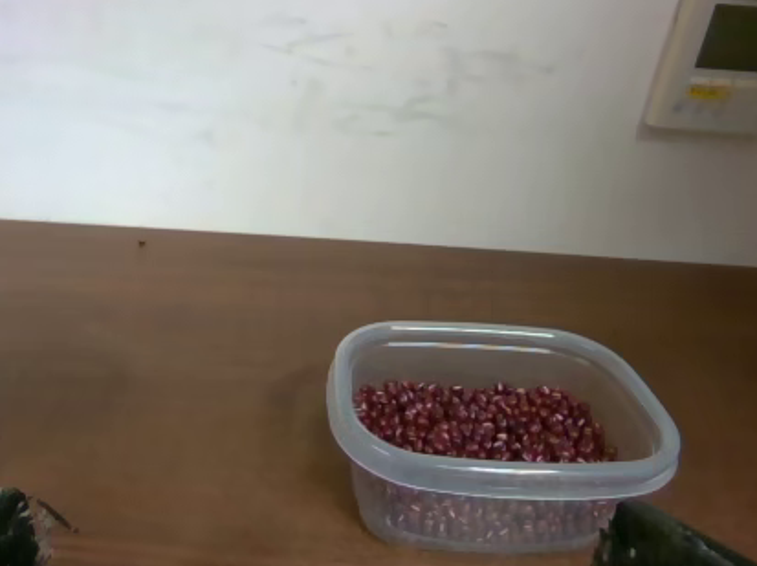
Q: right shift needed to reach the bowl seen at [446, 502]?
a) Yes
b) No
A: a) Yes
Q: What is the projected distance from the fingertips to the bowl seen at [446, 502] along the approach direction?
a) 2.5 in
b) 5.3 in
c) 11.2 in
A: b) 5.3 in
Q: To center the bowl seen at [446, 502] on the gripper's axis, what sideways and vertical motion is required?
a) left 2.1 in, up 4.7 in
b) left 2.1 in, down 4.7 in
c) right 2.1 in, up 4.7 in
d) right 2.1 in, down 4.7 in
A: d) right 2.1 in, down 4.7 in
